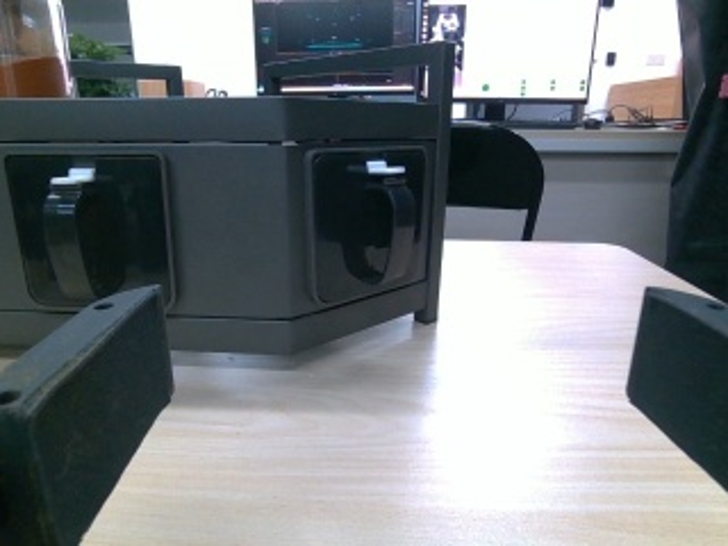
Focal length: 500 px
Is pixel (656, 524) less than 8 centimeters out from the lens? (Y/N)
N

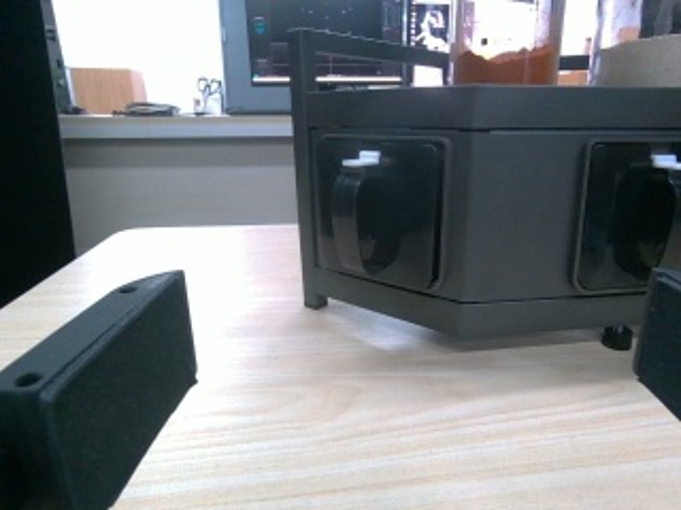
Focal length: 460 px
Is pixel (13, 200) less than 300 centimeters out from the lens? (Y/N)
Y

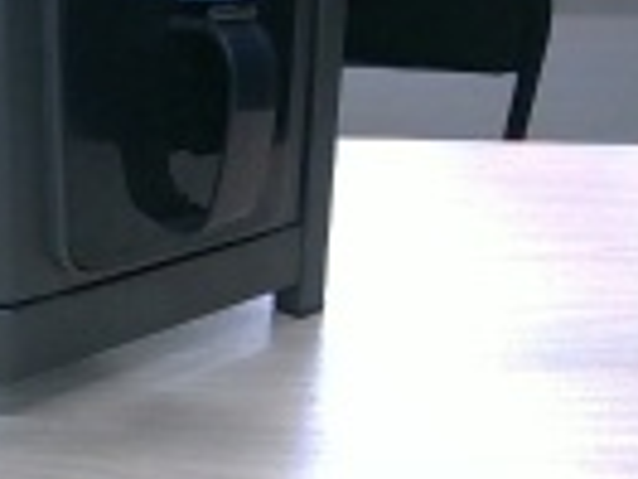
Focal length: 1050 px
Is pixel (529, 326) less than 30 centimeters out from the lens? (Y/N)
N

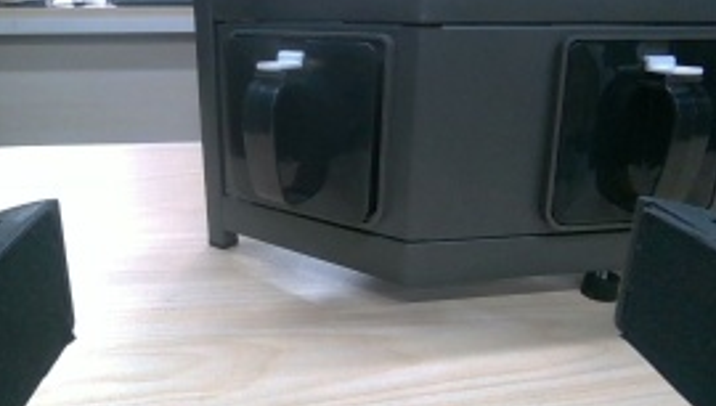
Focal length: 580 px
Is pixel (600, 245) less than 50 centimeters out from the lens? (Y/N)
Y

